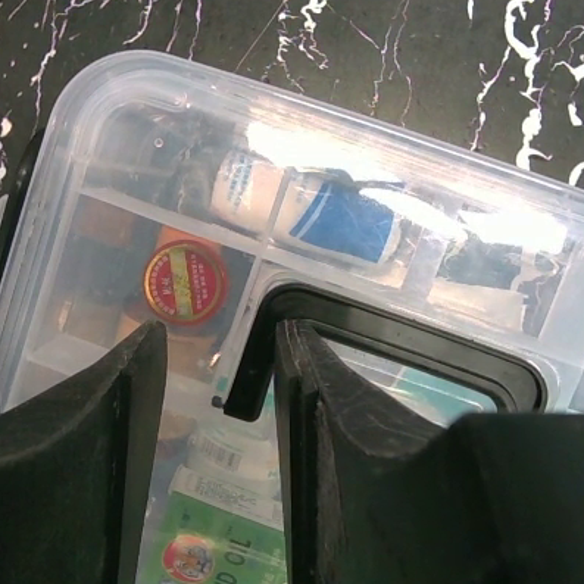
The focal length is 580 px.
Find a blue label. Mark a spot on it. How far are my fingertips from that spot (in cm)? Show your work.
Where the fingertips would meet: at (219, 331), depth ≈ 14.9 cm
Blue label: at (343, 222), depth ≈ 14.8 cm
Ahead = object depth - fingertip depth = 14.8 - 14.9 = -0.1 cm
Right of the fingertips ≈ 3.2 cm
Down from the fingertips ≈ -2.8 cm
Total distance = sqrt(ahead^2 + right^2 + down^2) = sqrt((-0.1)^2 + 3.2^2 + (-2.8)^2) = 4.3 cm
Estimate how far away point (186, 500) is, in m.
0.163
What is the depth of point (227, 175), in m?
0.148
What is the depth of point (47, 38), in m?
0.277
